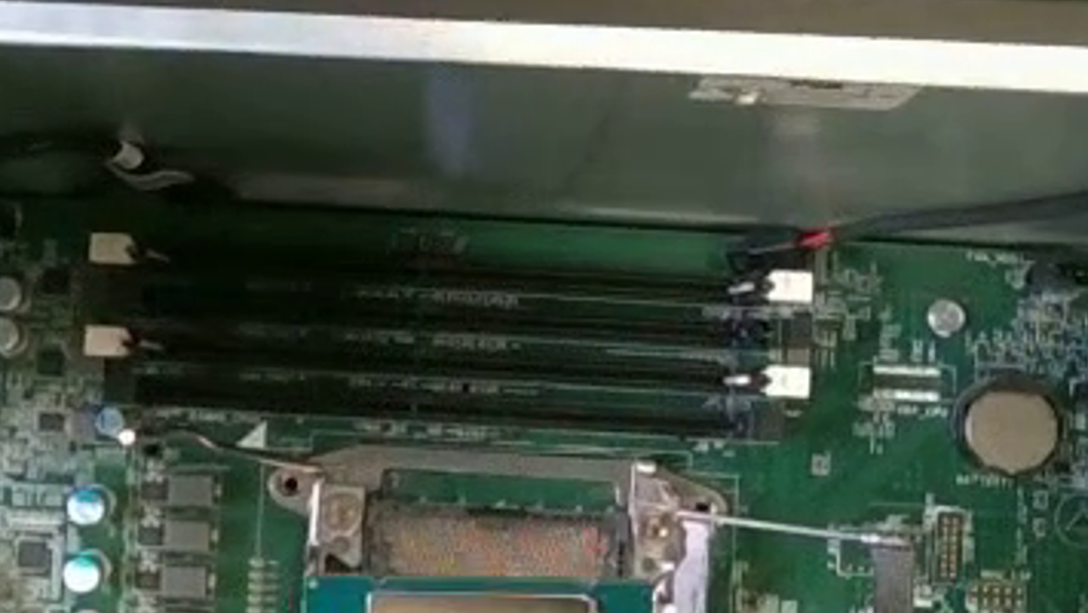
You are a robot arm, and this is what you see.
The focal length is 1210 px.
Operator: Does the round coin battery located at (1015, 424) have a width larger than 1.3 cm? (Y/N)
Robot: Y
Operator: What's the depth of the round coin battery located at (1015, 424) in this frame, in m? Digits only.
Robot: 0.272
